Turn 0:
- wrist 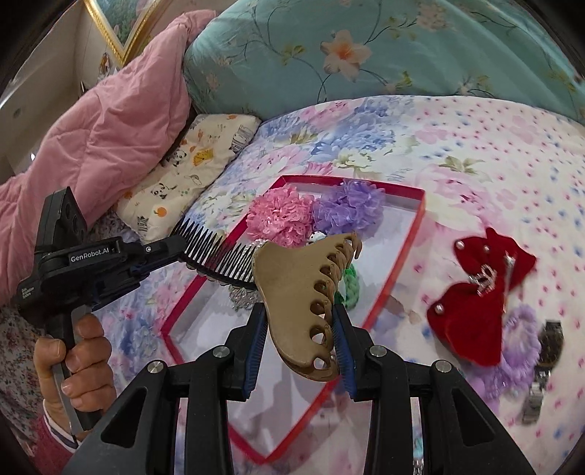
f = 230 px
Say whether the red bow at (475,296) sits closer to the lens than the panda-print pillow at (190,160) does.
yes
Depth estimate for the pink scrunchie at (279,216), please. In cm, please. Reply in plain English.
Looks like 26 cm.
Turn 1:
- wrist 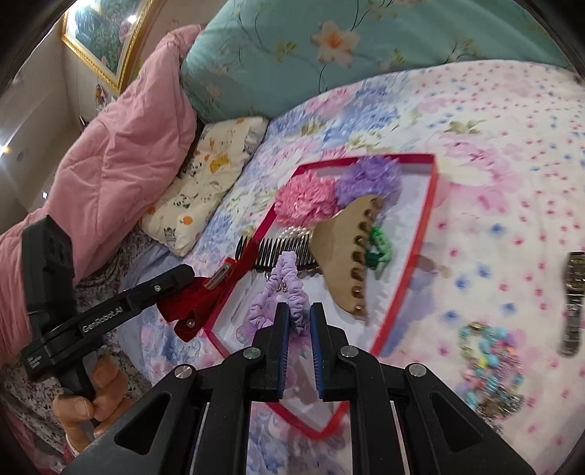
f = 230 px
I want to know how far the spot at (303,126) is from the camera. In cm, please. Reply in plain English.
That's 46 cm.
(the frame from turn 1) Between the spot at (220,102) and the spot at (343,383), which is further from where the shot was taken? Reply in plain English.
That would be the spot at (220,102).
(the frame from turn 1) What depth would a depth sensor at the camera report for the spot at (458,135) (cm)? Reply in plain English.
The depth is 22 cm.
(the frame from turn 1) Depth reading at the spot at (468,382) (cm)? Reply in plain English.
Around 11 cm.
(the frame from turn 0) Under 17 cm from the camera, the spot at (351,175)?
no
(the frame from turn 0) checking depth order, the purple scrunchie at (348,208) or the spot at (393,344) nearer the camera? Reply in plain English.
The spot at (393,344) is closer.
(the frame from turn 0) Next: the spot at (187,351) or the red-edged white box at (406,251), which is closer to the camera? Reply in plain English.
The red-edged white box at (406,251), I think.
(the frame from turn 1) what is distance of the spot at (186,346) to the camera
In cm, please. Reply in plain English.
Somewhere near 32 cm.
